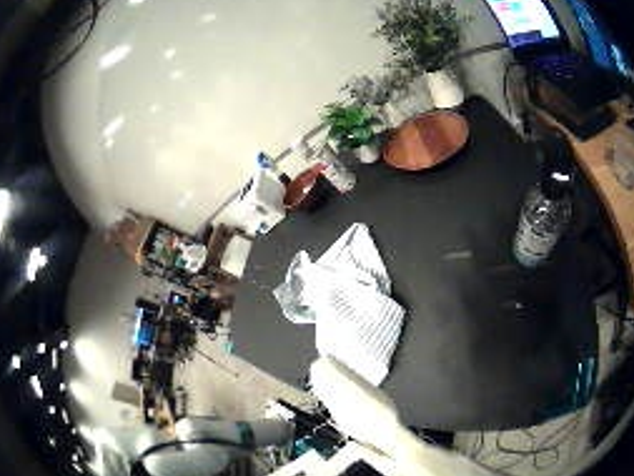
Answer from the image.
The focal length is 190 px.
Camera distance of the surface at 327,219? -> 64.3 cm
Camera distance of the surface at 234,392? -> 175.5 cm
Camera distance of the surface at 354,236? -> 49.1 cm
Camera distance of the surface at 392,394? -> 26.2 cm
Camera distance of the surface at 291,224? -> 79.6 cm
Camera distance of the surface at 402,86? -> 44.1 cm
